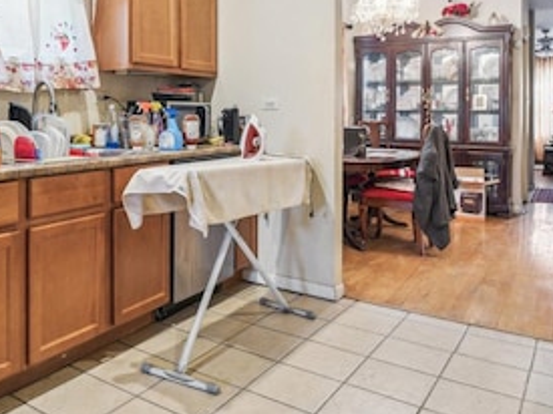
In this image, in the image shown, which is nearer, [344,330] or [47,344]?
[47,344]

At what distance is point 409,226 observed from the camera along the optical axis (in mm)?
5737

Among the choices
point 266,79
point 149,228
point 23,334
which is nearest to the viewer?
point 23,334

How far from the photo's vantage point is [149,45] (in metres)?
2.95

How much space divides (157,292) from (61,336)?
652 mm

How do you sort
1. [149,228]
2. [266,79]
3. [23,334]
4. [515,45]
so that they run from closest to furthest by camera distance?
1. [23,334]
2. [149,228]
3. [266,79]
4. [515,45]

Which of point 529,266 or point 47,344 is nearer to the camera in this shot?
point 47,344

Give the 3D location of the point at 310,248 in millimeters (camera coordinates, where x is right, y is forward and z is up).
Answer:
(176, 3496, -234)

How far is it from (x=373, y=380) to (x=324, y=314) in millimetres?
743

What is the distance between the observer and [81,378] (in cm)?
234

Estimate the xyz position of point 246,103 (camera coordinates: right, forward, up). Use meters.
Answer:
(-0.22, 3.54, 0.69)

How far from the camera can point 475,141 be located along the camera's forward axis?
642 cm

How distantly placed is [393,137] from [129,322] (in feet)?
15.6

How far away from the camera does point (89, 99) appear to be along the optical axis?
9.76 ft

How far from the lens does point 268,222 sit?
3.61m

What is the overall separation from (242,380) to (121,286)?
2.30 feet

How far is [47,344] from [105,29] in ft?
5.62

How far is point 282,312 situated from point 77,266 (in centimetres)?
132

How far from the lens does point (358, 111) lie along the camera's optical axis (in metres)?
6.87

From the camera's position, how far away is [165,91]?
3.29m

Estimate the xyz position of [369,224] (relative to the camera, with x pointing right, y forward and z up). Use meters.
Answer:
(0.83, 5.54, -0.13)

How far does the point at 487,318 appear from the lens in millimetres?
3371
